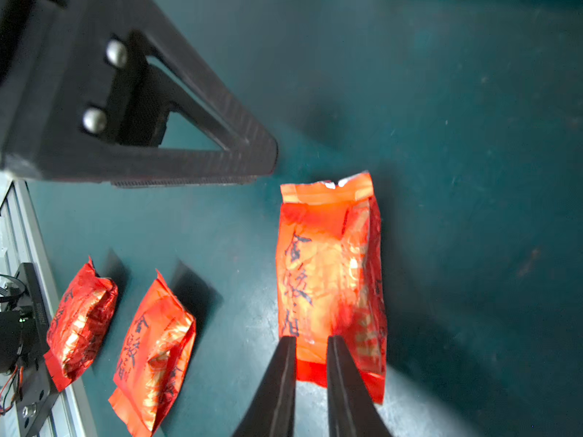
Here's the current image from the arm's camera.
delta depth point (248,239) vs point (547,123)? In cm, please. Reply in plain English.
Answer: Seen from the camera, point (248,239) lies further off than point (547,123) by about 7.5 cm.
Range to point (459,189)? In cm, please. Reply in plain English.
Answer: The depth at point (459,189) is 11.9 cm.
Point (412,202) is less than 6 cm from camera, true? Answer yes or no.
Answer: no
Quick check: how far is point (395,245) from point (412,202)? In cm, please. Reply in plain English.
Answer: A string stretched from point (395,245) to point (412,202) would measure 2.4 cm.
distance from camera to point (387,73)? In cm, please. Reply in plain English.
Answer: In this image, the depth of point (387,73) is roughly 15.0 cm.
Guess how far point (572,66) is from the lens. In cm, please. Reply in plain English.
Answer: The depth at point (572,66) is 10.5 cm.
